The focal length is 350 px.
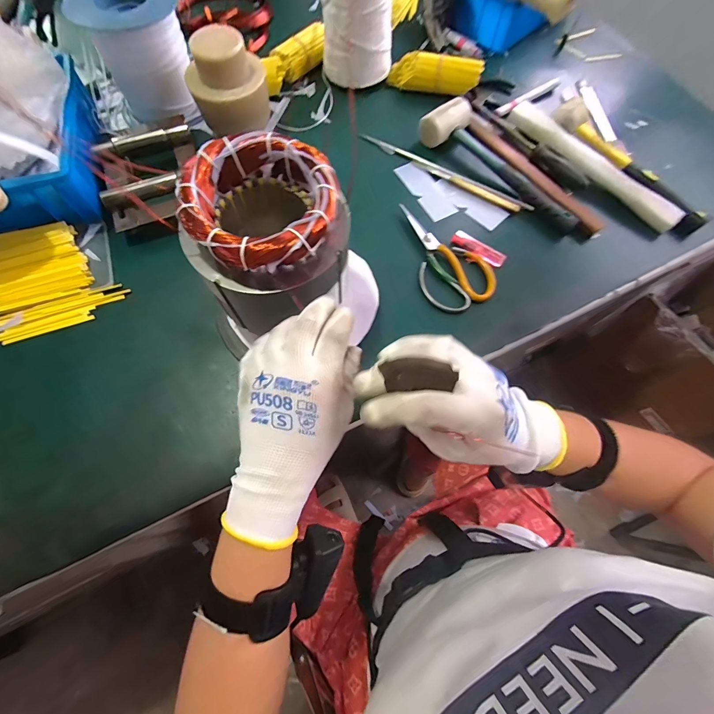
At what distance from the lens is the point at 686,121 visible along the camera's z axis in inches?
23.83

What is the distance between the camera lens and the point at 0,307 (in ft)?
1.461

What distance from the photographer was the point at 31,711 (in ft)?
2.865

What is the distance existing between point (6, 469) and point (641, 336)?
1219 millimetres

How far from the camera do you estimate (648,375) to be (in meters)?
0.934

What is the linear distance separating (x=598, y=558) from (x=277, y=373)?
0.264 metres

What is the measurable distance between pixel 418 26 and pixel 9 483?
99.7 centimetres

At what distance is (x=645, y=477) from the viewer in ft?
1.053

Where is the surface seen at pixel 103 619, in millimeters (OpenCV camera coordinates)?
(-731, 757, 1002)

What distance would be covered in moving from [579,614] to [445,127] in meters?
0.613

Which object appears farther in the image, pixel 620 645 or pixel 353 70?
pixel 353 70

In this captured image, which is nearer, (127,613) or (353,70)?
(353,70)

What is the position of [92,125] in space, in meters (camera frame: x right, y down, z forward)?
(-0.425, -0.373, 0.559)

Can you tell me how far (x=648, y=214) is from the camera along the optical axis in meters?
0.526

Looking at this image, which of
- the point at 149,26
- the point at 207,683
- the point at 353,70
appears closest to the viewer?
the point at 207,683

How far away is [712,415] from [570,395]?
337mm

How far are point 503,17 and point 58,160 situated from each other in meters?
0.768

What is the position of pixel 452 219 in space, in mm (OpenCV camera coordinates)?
(145, -210, 528)

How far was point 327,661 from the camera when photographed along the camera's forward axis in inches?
19.05

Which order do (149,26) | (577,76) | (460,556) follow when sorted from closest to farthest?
(460,556)
(149,26)
(577,76)

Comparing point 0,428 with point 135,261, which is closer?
point 0,428

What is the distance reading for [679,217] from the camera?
519 mm

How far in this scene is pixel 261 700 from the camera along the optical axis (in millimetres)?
239
